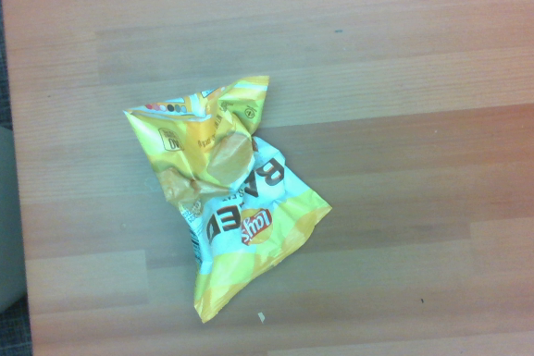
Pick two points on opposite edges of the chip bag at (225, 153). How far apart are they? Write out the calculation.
Physical size ≈ 13.2 cm
Opposite edges: (203, 91), (267, 269)
Apparent size = sqrt((267 - 203)^2 + (269 - 91)^2) = 189 px
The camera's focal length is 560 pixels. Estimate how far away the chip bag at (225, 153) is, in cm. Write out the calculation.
Distance from the camera = focal length * physical size / apparent size = 560 * 13.2 / 189 = 39.1 cm
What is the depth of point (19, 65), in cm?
41.5
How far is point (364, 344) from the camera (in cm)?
41.8
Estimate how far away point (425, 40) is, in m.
0.41
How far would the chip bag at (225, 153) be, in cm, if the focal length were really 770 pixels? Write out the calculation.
Distance from the camera = focal length * physical size / apparent size = 770 * 13.2 / 189 = 53.8 cm
